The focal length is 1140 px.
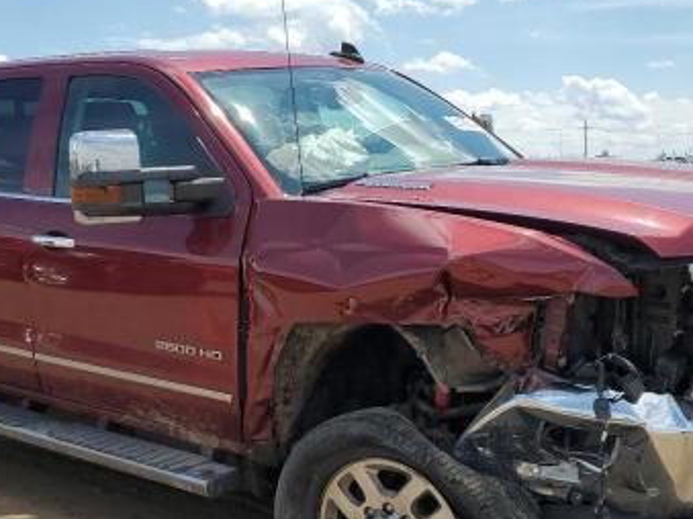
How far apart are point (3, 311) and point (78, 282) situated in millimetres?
602

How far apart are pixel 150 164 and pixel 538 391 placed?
1921 mm

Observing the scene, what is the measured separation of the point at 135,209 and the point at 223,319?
51cm

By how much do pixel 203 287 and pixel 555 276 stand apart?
4.61ft

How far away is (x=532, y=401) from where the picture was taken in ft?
11.2

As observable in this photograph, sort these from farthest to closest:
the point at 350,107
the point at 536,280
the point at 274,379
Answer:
the point at 350,107 → the point at 274,379 → the point at 536,280

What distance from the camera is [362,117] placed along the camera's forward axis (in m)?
4.87

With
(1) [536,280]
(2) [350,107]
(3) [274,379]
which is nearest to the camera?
(1) [536,280]

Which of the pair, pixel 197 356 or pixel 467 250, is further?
pixel 197 356

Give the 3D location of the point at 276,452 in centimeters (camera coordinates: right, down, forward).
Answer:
(-26, 72, 423)

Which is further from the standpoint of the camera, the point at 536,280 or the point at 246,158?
the point at 246,158

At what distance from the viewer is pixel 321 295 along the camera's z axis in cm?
383

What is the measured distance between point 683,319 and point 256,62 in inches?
89.3

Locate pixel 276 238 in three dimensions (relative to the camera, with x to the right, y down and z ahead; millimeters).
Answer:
(-243, -74, 3984)

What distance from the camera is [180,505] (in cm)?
522

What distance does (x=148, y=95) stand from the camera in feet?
15.2

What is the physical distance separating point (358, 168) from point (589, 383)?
1430mm

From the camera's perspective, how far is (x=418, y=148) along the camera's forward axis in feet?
15.8

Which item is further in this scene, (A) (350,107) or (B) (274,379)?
(A) (350,107)

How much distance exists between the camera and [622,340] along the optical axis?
3512mm

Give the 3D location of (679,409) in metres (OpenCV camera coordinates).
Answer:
(0.96, 0.44, 3.36)

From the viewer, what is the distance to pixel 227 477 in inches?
169

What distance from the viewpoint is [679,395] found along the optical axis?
349cm
